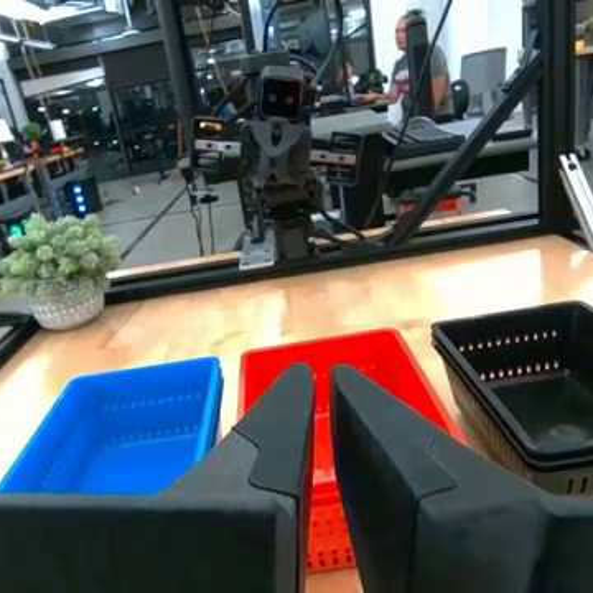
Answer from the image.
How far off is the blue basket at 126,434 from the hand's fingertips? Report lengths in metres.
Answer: My estimate: 0.328 m.
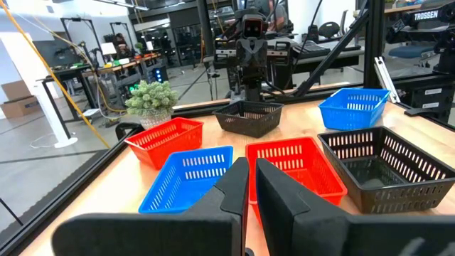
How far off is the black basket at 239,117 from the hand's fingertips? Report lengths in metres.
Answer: My estimate: 0.450 m.
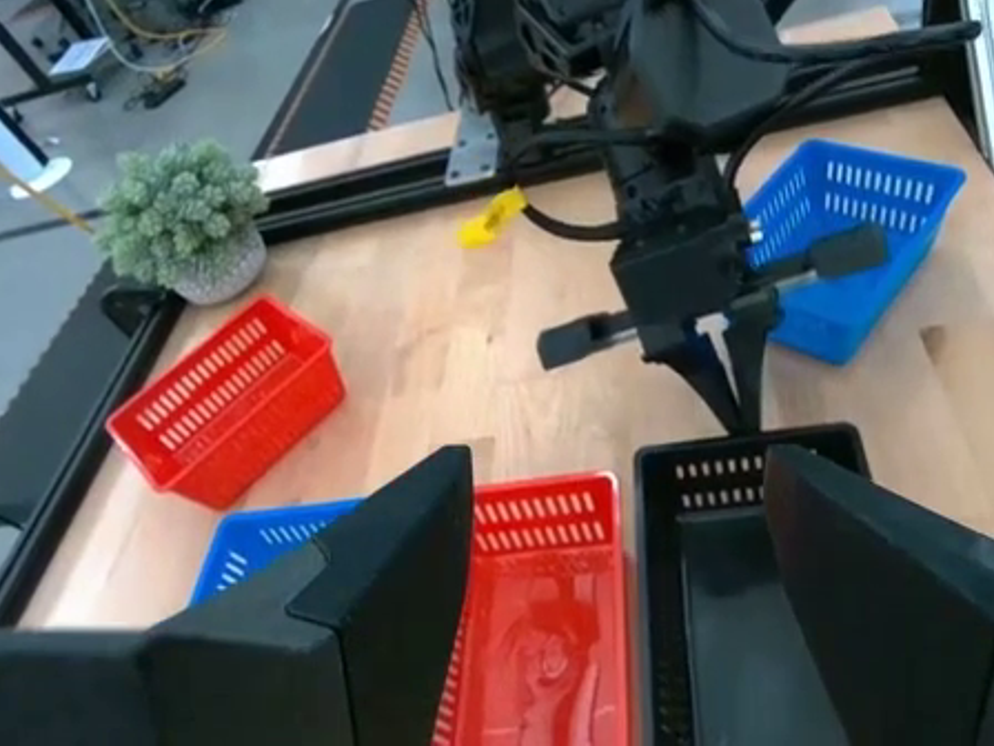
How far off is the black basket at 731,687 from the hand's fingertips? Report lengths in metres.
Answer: My estimate: 0.281 m.
